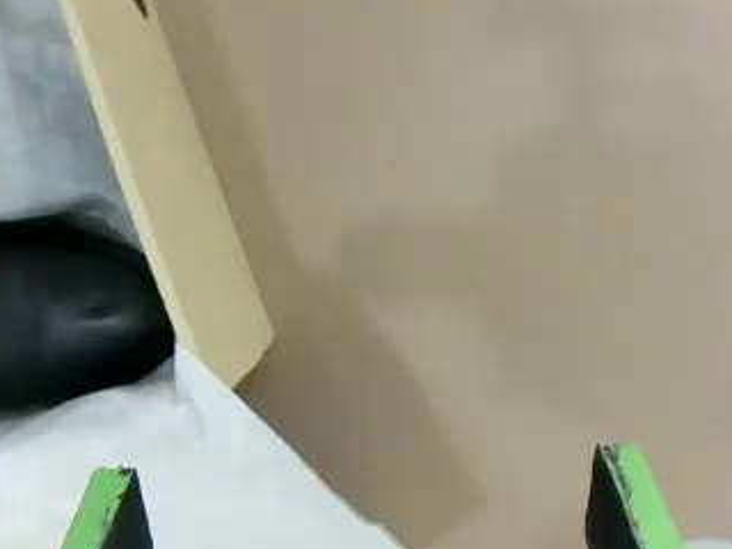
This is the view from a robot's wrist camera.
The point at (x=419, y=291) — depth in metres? 0.386
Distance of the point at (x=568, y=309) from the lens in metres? 0.383
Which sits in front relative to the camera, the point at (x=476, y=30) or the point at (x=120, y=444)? point at (x=120, y=444)
